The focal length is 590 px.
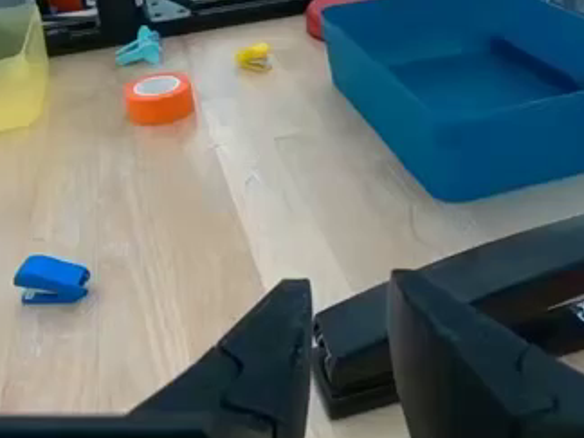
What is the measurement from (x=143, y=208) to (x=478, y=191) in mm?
229

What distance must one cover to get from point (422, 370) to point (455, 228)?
0.291 meters

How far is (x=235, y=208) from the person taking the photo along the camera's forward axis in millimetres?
399

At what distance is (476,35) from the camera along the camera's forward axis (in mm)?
581

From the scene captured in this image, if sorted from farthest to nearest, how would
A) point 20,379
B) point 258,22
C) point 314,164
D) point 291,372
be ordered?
point 258,22 → point 314,164 → point 20,379 → point 291,372

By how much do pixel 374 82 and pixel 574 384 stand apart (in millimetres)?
387

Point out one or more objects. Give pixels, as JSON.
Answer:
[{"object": "black stapler", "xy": [487, 309]}]

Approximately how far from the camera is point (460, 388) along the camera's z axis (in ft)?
0.233

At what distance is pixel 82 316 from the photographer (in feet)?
1.073

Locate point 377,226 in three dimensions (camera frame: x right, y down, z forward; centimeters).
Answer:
(5.4, 0.4, 37.0)

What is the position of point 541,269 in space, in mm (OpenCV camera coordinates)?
(109, 22, 255)

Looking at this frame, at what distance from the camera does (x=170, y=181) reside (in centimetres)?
43.4

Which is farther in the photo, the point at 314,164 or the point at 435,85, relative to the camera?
the point at 435,85

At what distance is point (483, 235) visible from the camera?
355 mm

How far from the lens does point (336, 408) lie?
0.257m

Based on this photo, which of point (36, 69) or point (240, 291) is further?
point (36, 69)

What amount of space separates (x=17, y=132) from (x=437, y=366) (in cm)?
53.2

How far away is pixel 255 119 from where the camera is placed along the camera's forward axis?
50.6 centimetres
